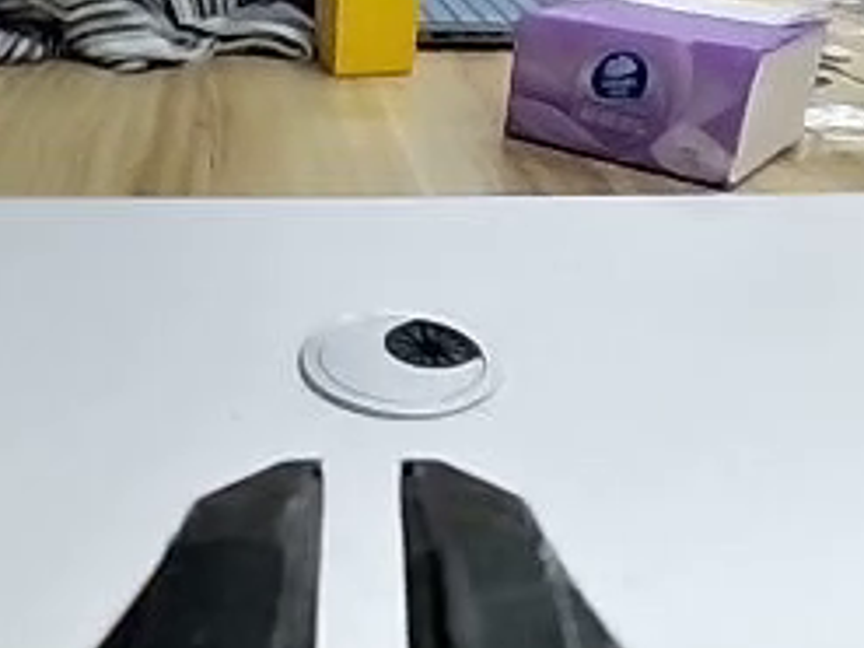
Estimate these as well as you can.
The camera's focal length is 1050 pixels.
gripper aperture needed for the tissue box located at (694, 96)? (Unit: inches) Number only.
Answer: 2.7
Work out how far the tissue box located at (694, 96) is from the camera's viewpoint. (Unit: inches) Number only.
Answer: 18.1
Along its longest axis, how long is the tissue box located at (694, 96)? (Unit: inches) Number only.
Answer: 5.4
